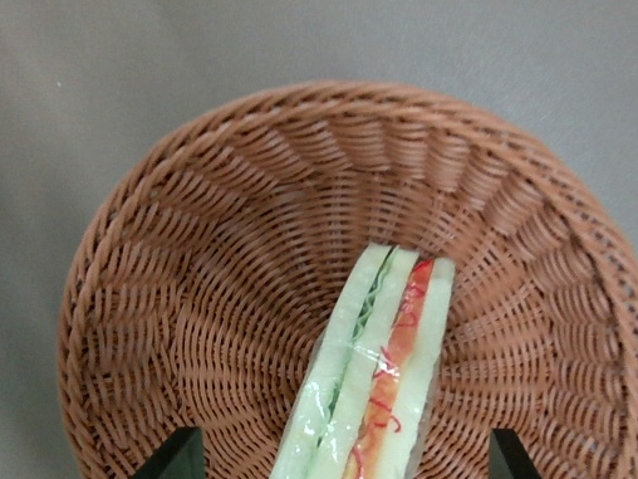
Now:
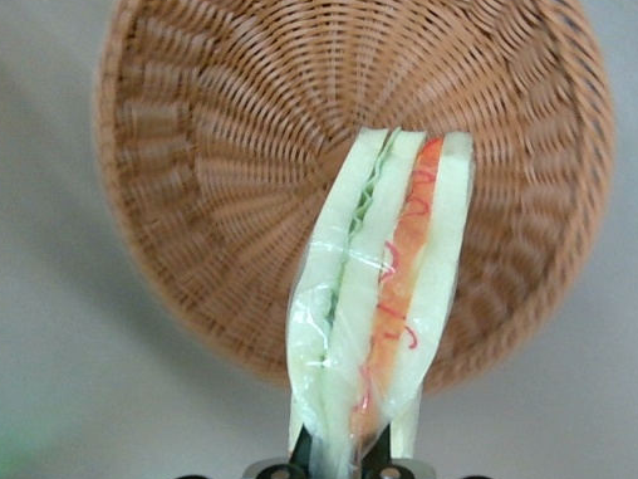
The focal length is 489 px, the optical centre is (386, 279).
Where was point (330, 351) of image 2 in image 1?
moved
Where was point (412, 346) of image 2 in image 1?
moved
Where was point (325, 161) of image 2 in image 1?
hidden
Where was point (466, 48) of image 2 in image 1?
[516, 299]
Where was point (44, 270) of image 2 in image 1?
out of view
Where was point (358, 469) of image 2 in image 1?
moved
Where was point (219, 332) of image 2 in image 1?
out of view
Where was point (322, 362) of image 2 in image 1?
moved
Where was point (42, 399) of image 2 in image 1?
out of view
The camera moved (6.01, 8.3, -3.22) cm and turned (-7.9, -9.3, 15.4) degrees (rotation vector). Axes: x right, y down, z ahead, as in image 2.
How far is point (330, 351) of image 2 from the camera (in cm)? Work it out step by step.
In image 1: it moved, so can't triangulate
Depth by eye ≈ 14.4 cm
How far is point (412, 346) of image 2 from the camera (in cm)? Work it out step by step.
In image 1: it moved, so can't triangulate
Depth by eye ≈ 14.8 cm
